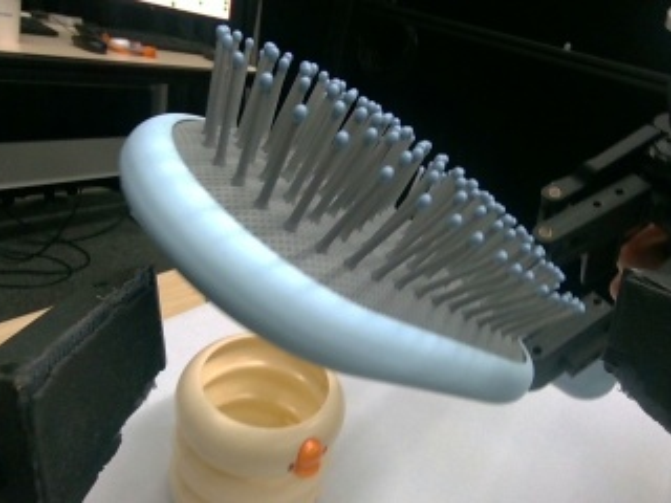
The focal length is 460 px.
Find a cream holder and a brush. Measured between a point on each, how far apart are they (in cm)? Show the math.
Cream holder: pixel (258, 399), depth ≈ 32.7 cm
Brush: pixel (332, 286), depth ≈ 6.0 cm
Gap across the image ≈ 11.8 cm
Depth gap = 32.7 − 6.0 = 26.7 cm
Straight-line distance = √(gap across the image² + depth gap²) = √(11.8² + 26.7²) = 29.2 cm
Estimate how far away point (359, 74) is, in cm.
154.0
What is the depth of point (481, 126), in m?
1.319
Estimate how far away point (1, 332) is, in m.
0.411
